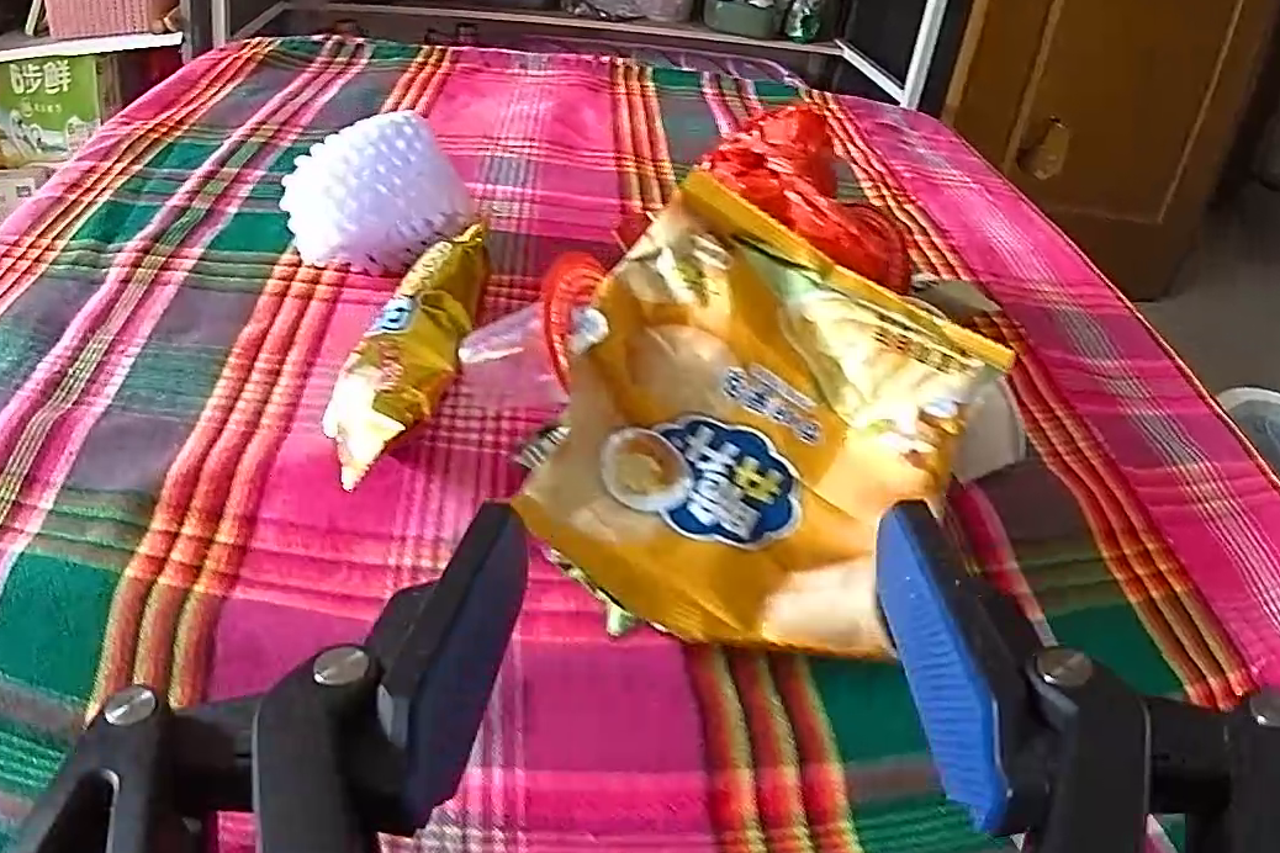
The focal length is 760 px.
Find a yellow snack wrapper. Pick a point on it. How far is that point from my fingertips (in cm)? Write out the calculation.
Where the fingertips would meet: at (696, 517), depth ≈ 13.1 cm
Yellow snack wrapper: at (760, 398), depth ≈ 18.7 cm
Forward = object depth - fingertip depth = 18.7 - 13.1 = 5.6 cm
Right of the fingertips ≈ 1.6 cm
Down from the fingertips ≈ -1.5 cm
Straight-line distance = sqrt(forward^2 + right^2 + down^2) = sqrt(5.6^2 + 1.6^2 + (-1.5)^2) = 6.0 cm
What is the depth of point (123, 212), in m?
0.27
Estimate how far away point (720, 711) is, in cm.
15.3
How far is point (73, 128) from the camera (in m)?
0.83
